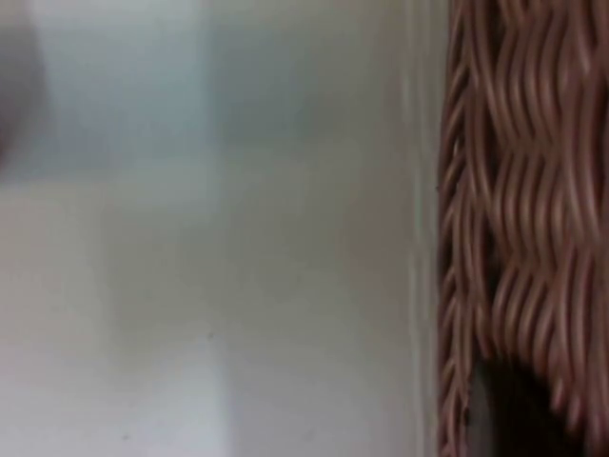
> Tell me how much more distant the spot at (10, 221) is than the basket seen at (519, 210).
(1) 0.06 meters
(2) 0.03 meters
2
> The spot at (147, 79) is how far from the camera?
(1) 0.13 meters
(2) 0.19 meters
1
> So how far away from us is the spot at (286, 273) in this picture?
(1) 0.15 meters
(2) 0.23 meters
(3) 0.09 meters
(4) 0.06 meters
1
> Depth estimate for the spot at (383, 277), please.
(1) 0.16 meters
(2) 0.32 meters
1
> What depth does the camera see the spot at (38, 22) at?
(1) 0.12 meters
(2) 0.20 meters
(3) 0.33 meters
1
